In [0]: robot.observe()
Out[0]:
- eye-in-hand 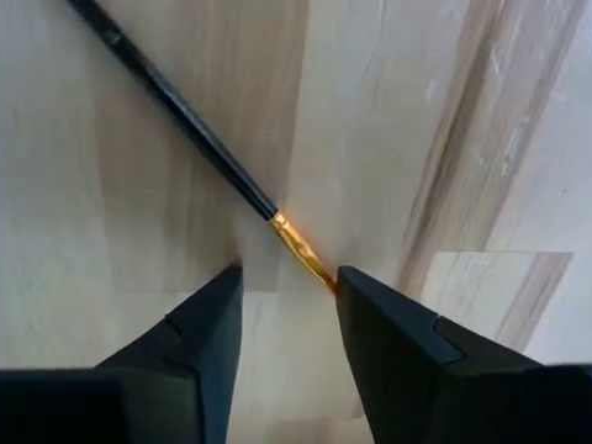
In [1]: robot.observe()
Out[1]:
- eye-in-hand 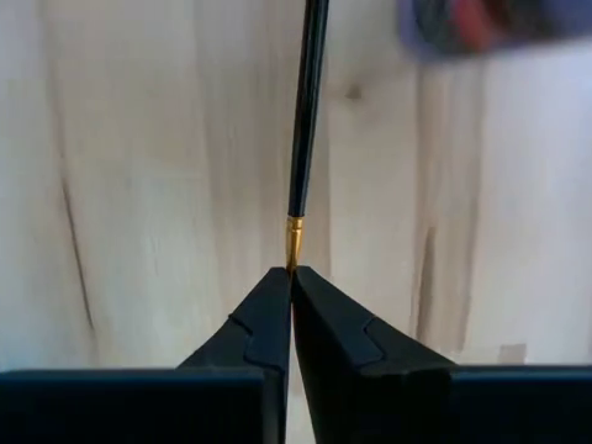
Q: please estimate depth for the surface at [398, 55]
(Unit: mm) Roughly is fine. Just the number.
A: 140
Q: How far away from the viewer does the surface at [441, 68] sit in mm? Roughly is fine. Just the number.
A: 144
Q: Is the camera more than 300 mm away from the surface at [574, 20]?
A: No
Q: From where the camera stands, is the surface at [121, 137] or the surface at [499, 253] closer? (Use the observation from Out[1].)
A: surface at [121, 137]
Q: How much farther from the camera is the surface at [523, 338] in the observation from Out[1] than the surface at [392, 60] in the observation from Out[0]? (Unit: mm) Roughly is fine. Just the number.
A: 102
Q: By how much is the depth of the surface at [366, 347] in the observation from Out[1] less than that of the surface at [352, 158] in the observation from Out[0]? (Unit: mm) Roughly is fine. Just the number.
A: 25
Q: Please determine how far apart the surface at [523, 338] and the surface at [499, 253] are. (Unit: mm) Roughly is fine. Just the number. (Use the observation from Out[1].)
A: 44
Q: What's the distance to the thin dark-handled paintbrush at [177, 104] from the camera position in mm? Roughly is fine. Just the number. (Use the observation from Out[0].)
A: 76
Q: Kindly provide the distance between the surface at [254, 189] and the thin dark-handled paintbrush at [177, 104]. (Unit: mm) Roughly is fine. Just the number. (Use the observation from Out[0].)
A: 24
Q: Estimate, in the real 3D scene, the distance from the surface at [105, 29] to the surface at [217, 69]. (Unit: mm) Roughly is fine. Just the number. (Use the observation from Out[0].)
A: 21
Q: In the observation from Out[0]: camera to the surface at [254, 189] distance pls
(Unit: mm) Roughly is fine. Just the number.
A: 87
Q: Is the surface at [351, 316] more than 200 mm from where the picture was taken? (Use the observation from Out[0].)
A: No
